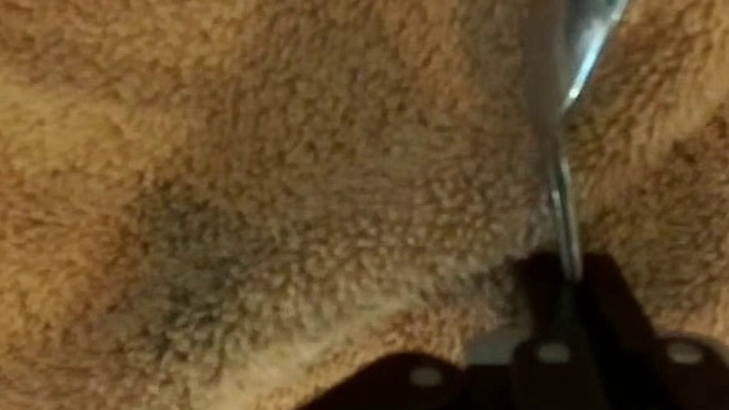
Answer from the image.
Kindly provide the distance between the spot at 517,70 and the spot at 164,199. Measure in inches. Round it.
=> 3 in
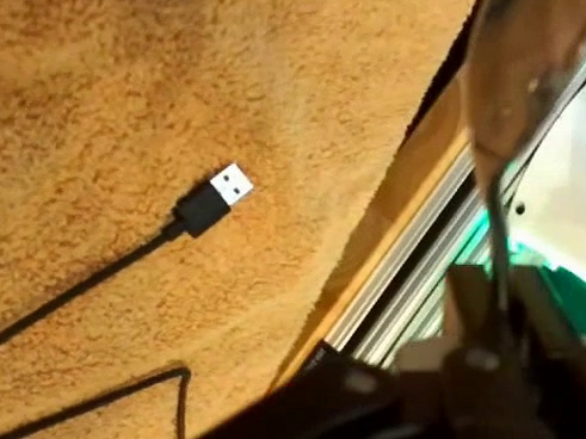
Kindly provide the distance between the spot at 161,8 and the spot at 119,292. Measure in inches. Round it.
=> 4 in
